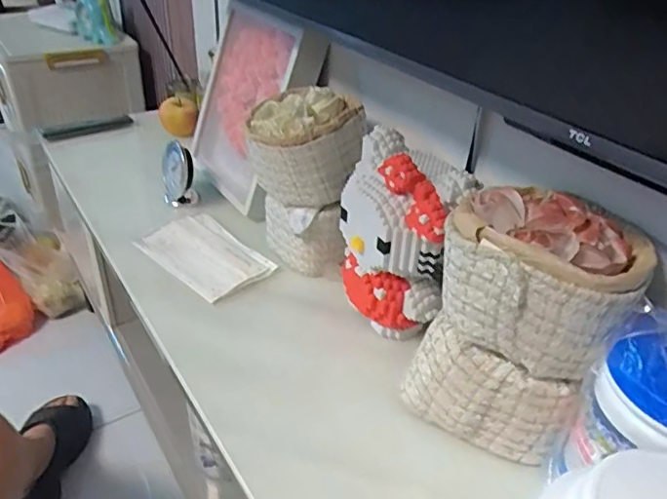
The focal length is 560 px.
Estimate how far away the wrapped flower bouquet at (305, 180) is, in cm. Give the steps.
Edges: (326, 86), (292, 268)
Actual size ≈ 23.7 cm
Apparent size = √((326 - 292)² + (268 - 86)²) = 185 px
Depth = focal length × actual size / apparent size = 560 × 23.7 / 185 = 71.7 cm
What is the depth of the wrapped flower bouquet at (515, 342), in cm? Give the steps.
Edges: (577, 196), (450, 433)
Actual size ≈ 23.5 cm
Apparent size = √((577 - 450)² + (433 - 196)²) = 269 px
Depth = focal length × actual size / apparent size = 560 × 23.5 / 269 = 48.9 cm
